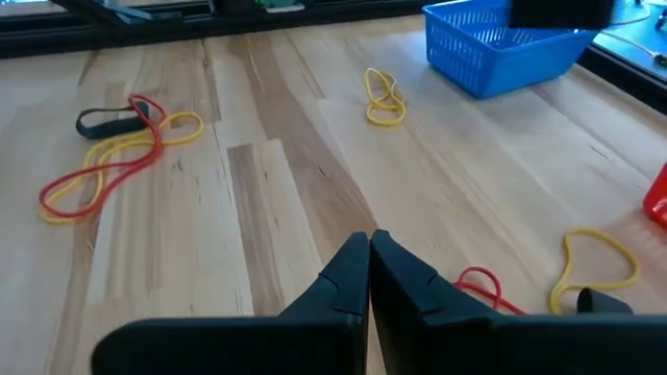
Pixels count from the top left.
Q: How far are the pincers' tips from the blue basket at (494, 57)?
A: 257 mm
